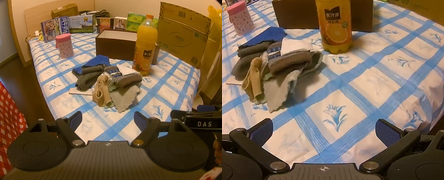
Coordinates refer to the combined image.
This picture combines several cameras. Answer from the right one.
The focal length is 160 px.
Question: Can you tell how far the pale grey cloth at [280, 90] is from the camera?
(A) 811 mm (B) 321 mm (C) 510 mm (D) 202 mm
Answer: (B) 321 mm

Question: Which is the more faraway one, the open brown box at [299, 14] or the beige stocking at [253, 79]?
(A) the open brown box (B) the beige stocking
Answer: (A) the open brown box

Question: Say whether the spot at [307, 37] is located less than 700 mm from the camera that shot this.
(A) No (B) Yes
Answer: (B) Yes

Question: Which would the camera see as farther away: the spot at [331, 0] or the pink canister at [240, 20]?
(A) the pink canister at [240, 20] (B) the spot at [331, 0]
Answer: (A) the pink canister at [240, 20]

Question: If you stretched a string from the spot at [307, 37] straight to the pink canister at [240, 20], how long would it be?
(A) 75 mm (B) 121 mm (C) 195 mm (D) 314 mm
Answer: (D) 314 mm

